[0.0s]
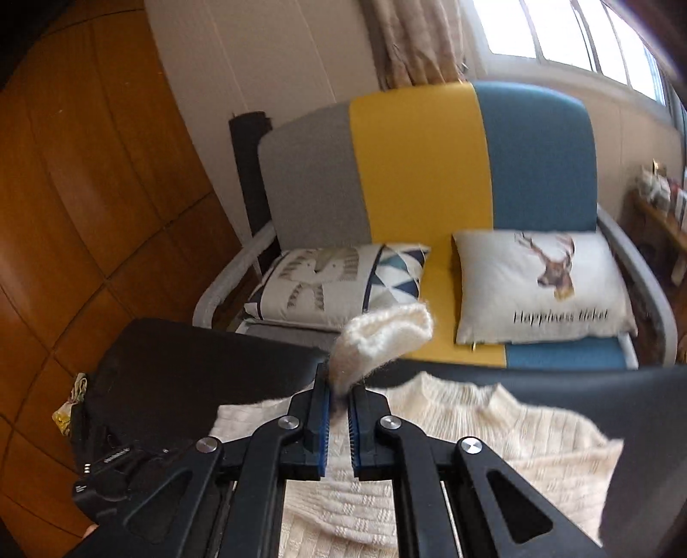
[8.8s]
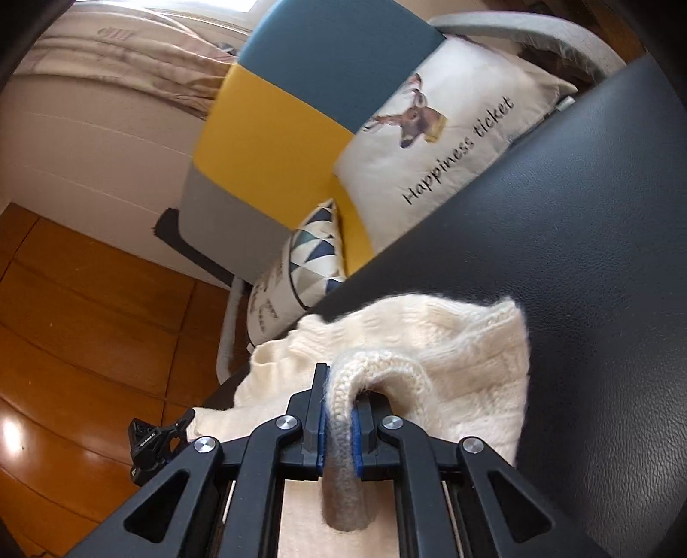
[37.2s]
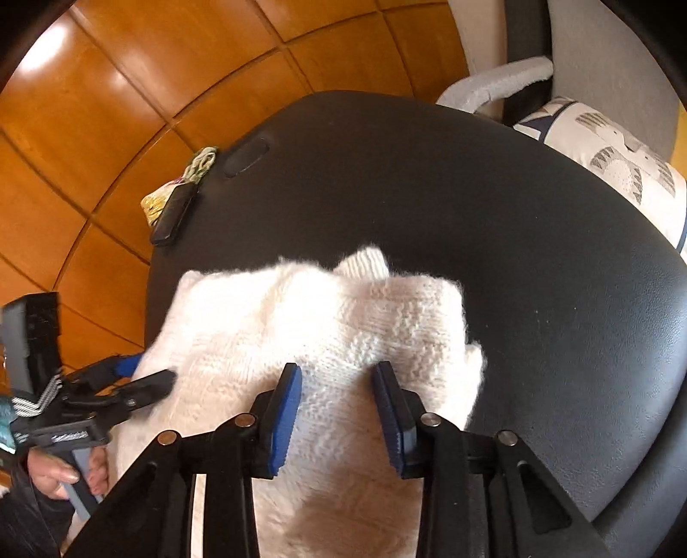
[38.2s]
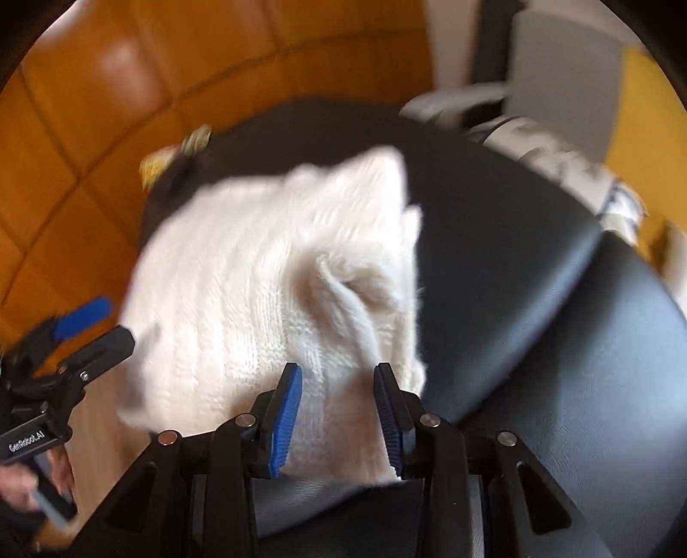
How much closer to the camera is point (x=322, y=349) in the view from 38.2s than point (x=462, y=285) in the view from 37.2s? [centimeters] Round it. 4 cm
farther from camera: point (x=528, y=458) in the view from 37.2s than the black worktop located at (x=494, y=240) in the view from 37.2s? nope
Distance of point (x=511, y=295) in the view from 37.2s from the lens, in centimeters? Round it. approx. 15 cm
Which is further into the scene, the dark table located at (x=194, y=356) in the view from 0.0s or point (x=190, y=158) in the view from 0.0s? point (x=190, y=158) in the view from 0.0s
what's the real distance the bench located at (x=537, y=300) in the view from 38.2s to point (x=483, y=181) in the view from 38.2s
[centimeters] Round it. approx. 17 cm
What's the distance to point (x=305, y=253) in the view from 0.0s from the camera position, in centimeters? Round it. approx. 84 cm
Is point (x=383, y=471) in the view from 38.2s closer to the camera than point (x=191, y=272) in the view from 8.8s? yep
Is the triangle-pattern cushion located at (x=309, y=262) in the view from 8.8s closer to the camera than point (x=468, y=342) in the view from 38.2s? nope
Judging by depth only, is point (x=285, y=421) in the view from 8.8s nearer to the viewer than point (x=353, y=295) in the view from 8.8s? yep
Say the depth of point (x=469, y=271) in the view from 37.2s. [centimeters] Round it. approx. 17 cm
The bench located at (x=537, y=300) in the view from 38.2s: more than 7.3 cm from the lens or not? yep
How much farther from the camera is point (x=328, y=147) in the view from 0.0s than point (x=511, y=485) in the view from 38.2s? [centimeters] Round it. 67 cm
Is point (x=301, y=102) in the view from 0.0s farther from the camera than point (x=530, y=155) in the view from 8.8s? yep
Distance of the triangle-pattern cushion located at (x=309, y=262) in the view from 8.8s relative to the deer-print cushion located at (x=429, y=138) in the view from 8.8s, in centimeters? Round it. approx. 41 cm
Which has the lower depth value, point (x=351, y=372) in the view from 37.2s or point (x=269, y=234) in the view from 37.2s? point (x=351, y=372) in the view from 37.2s
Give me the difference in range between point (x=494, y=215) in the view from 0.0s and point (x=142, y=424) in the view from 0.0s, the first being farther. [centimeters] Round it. approx. 25 cm
